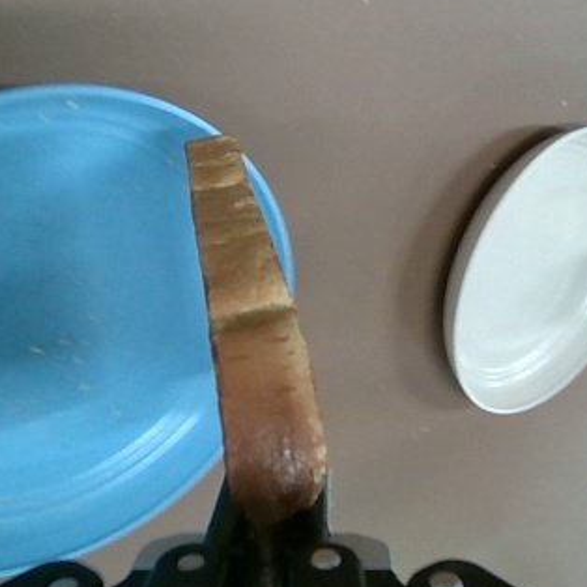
I'm about to grab the slice. How wide is it? In cm, please. Format: JSON Answer: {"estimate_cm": 1.6}
